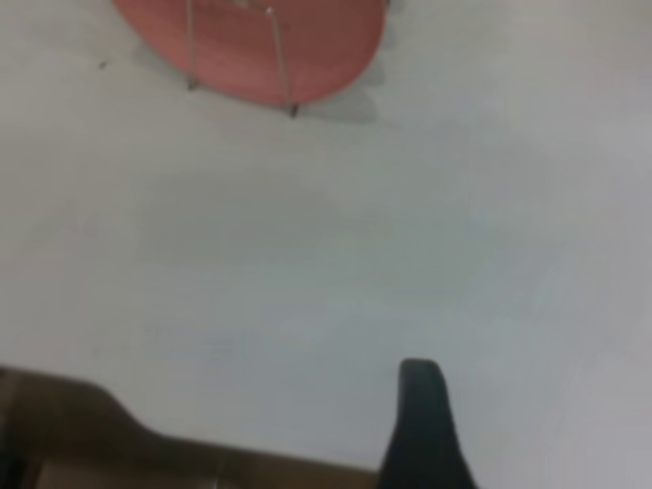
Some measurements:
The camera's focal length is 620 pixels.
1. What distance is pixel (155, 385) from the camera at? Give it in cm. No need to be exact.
41cm
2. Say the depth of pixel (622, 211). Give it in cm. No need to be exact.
47cm
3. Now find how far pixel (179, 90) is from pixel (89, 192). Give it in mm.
109mm
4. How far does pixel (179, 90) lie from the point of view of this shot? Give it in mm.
495mm
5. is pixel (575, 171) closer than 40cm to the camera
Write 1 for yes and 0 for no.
0
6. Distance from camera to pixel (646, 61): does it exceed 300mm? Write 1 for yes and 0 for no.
1
